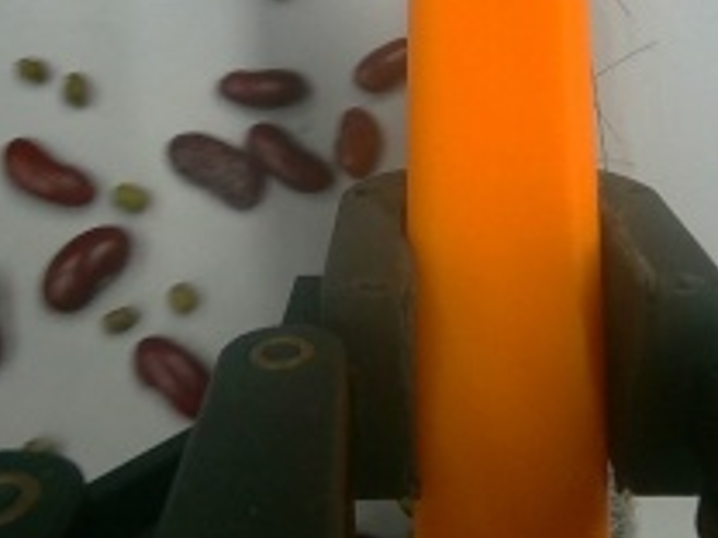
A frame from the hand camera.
Query: delta depth pixel <150, 215> vs pixel <571, 439>? I need it in centimeters. Round it. Just the number.
Result: 5
Query: delta depth pixel <53, 63> vs pixel <253, 363>? I need it in centimeters. Round it. Just the number.
Result: 6
Query: Give me the depth of pixel <422, 32>. I need it in centimeters. Round it. Just the number.
Result: 8
Query: I'd like to know the distance between pixel <502, 294> and pixel <253, 363>. I need it in centimeters. Round it. Just the number.
Result: 3
Query: From the camera, how far is pixel <105, 25>? I need it in centimeters. Round it. Just the number.
Result: 14
